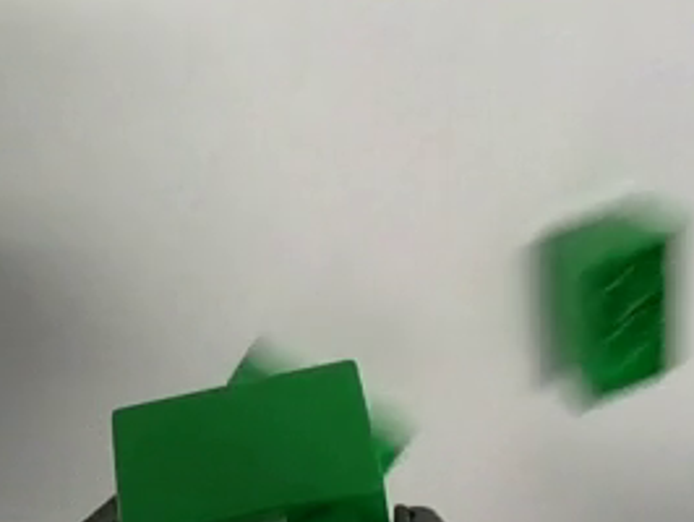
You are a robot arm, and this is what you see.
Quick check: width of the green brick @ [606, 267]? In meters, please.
0.036 m.
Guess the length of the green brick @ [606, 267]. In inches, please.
2.1 in.
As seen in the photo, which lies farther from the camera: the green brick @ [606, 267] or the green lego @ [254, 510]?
The green brick.
